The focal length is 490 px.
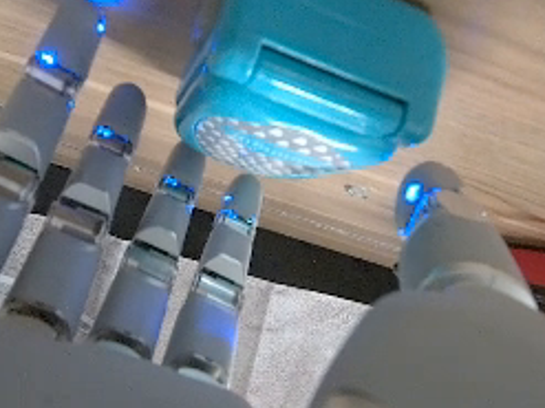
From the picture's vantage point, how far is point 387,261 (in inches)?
27.40

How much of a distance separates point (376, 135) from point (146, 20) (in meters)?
0.09

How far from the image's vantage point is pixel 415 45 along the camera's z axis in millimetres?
111

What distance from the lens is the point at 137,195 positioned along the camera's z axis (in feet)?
2.40

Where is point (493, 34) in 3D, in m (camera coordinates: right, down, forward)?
(0.048, -0.035, 0.119)

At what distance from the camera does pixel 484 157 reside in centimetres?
19.8

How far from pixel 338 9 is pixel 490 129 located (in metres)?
0.09

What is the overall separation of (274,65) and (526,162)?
128mm

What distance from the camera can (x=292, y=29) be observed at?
0.10 metres

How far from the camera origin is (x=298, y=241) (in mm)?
762

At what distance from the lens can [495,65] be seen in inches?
5.20

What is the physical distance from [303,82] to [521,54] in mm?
56

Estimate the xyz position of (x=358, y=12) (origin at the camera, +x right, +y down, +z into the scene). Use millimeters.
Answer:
(17, -37, 107)

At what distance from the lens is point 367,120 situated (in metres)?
0.11

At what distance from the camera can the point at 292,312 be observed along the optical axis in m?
0.72

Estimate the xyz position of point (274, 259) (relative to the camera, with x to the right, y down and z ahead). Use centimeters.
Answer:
(-0.2, 7.8, 74.4)
